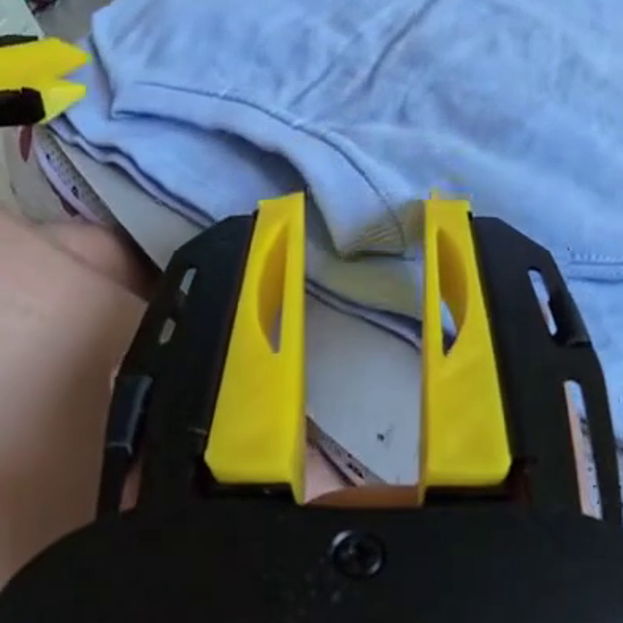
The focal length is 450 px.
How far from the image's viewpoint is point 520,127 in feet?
0.73

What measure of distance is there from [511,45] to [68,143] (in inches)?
13.46

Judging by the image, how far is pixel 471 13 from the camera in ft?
0.88

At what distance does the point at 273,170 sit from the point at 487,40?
179 millimetres

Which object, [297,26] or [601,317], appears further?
[297,26]

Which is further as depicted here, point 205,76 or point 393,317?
point 205,76

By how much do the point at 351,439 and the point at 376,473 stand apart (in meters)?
0.02

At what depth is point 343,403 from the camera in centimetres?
18.9

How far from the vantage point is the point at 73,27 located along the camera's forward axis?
1848 millimetres

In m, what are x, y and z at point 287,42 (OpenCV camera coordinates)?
(-0.023, -0.201, 0.299)

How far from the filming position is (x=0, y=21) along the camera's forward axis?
62.98 inches

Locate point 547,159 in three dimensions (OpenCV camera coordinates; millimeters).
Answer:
(128, -79, 211)

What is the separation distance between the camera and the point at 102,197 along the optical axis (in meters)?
0.28

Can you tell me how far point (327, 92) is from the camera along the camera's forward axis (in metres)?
0.27

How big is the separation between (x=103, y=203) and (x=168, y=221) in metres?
0.06

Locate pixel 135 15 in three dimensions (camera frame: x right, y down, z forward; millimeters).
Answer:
(-184, -279, 362)

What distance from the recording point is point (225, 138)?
272 mm

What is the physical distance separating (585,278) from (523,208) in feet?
0.15

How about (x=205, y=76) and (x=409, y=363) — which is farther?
(x=205, y=76)

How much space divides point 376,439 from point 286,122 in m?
0.19

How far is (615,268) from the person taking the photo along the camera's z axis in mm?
178
